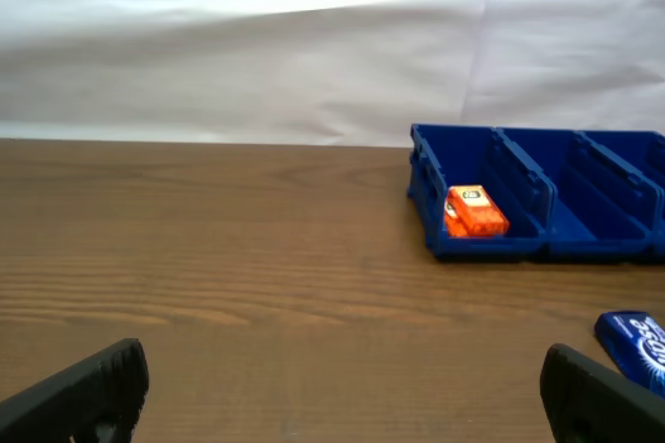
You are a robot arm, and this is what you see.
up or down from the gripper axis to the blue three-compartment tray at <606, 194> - Down
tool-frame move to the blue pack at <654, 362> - 0.203 m right; 0.132 m down; 0.140 m forward
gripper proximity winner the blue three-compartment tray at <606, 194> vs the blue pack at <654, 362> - The blue pack
